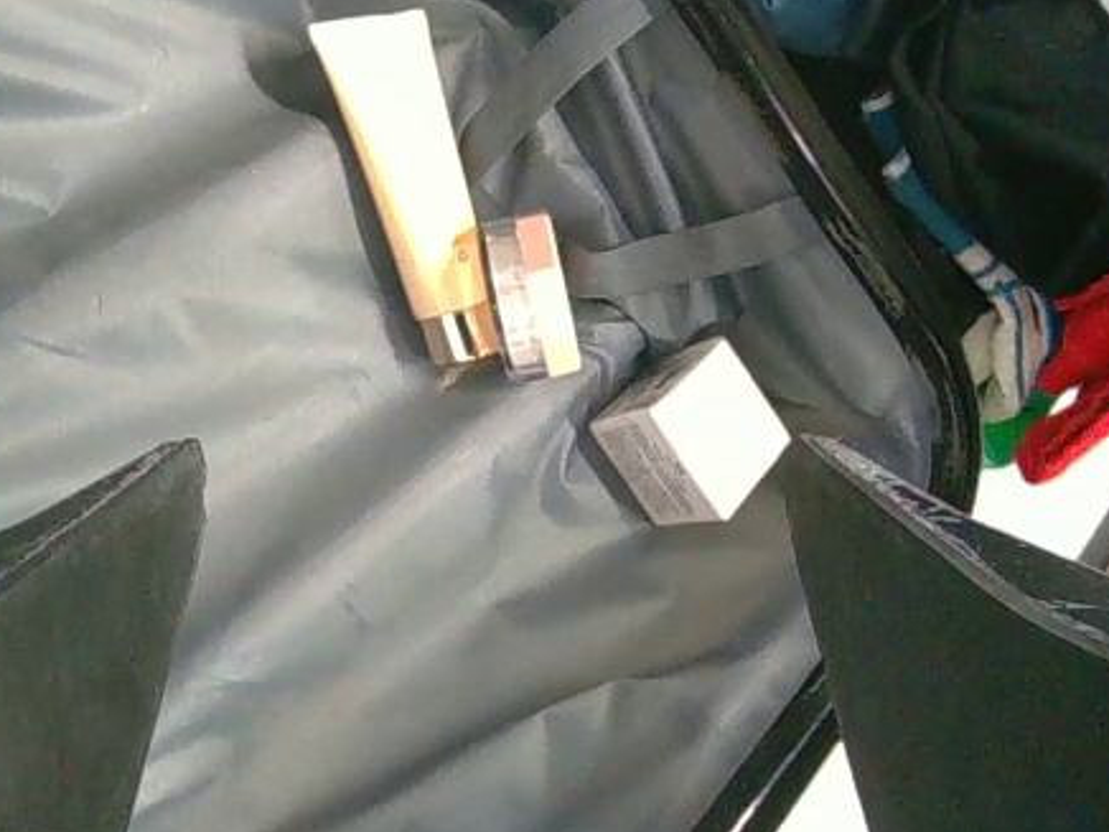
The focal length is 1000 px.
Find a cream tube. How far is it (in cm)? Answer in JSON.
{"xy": [380, 62], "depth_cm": 40.0}
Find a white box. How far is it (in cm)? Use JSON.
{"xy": [695, 436], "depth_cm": 41.6}
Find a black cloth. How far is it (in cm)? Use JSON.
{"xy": [1051, 136], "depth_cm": 43.5}
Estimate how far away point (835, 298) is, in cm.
41.9
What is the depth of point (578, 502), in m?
0.44
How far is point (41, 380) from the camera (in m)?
0.34
